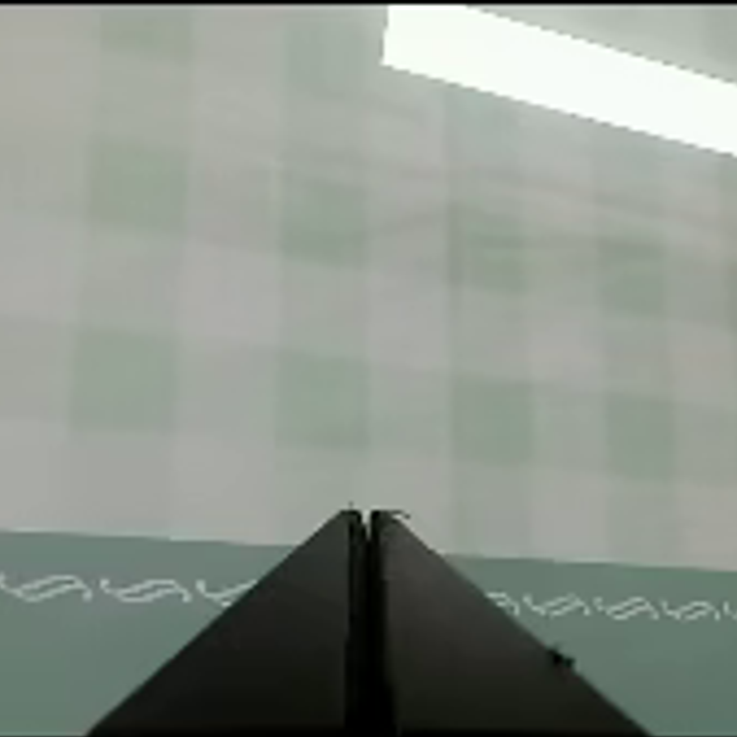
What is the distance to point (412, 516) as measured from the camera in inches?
16.41

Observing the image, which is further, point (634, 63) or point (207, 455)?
point (634, 63)

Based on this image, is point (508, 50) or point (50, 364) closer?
point (50, 364)

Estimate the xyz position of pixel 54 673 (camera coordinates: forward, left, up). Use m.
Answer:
(0.351, 0.105, -0.103)

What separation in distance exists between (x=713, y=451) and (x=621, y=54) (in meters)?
0.202

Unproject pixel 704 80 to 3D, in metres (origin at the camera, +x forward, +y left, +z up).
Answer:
(0.540, -0.173, 0.149)

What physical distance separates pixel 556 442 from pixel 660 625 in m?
0.091

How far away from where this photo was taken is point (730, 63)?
0.551 m

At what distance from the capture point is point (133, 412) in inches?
15.16

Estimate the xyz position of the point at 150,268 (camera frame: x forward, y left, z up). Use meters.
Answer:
(0.402, 0.083, 0.038)

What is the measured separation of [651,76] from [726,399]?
167 mm

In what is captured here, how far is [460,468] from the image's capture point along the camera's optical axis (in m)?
0.432

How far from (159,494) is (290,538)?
0.170ft

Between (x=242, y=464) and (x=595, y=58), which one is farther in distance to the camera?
(x=595, y=58)

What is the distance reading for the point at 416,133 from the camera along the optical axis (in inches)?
18.26

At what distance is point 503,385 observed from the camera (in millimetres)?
449

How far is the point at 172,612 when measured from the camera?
0.371 meters

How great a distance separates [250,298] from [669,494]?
0.680ft

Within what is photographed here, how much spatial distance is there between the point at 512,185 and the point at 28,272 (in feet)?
0.711

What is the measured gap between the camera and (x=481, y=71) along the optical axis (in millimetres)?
487

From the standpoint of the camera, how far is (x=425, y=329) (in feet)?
1.448
